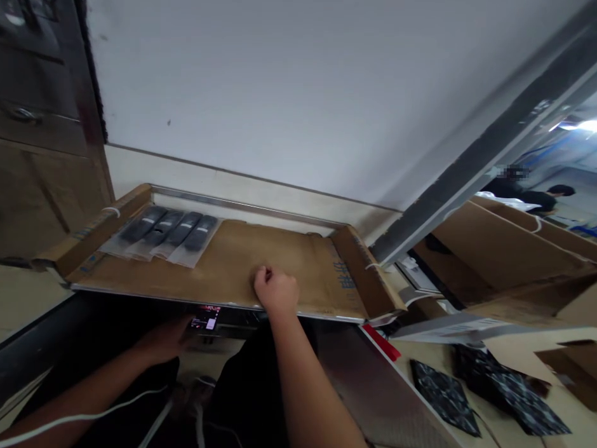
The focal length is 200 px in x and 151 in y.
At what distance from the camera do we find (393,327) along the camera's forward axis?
1.179m

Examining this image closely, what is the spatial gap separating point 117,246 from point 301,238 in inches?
19.27

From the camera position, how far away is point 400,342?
129.2 cm

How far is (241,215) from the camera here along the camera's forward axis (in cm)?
62.4

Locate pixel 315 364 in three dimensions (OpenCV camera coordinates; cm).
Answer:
(2.2, 27.9, 31.2)

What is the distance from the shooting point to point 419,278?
0.659 meters

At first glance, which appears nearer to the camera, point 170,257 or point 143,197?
point 170,257

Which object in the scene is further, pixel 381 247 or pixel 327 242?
pixel 327 242

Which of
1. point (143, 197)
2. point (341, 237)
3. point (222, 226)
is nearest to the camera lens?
point (143, 197)

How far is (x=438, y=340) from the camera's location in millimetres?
1387

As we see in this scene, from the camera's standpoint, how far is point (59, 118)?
32.9 cm

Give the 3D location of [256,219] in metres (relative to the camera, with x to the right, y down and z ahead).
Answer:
(-0.141, -0.021, 0.646)

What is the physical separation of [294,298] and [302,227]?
0.347m

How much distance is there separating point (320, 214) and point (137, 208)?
0.510m

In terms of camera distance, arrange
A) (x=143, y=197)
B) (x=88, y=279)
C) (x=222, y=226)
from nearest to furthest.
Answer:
(x=88, y=279), (x=143, y=197), (x=222, y=226)

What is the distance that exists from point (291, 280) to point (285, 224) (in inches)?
12.19

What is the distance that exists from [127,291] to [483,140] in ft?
2.492

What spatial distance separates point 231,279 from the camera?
0.423 metres

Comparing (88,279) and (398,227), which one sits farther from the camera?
(398,227)

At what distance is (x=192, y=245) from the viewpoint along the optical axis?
0.435 meters

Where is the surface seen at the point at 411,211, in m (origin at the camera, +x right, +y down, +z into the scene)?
(0.261, -0.039, 0.547)

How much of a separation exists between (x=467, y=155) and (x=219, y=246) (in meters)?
0.585

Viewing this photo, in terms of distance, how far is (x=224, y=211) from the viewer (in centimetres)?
60.1
